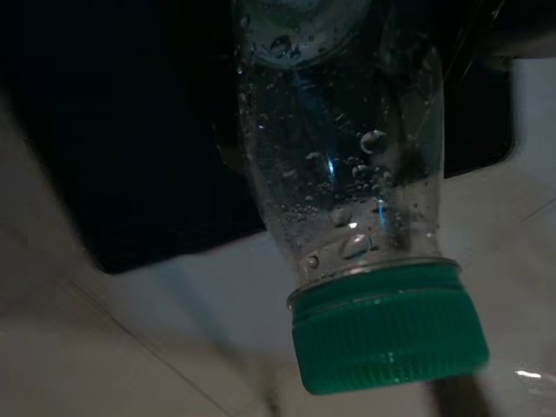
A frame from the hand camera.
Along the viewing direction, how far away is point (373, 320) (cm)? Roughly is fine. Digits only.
8
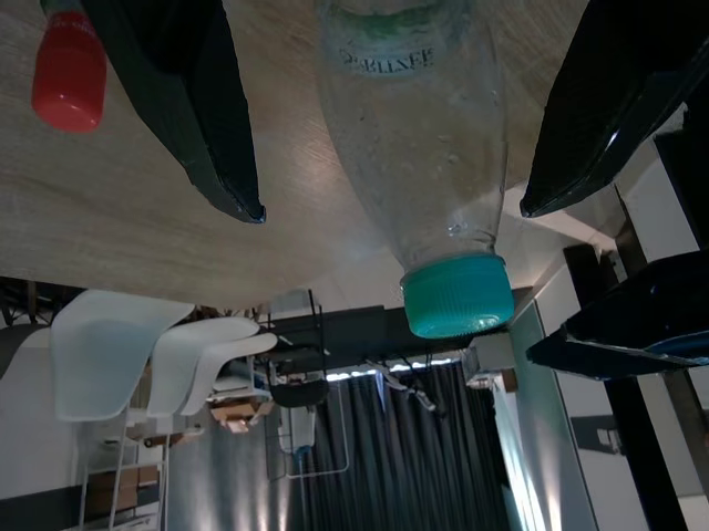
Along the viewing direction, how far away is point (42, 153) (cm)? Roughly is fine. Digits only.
34
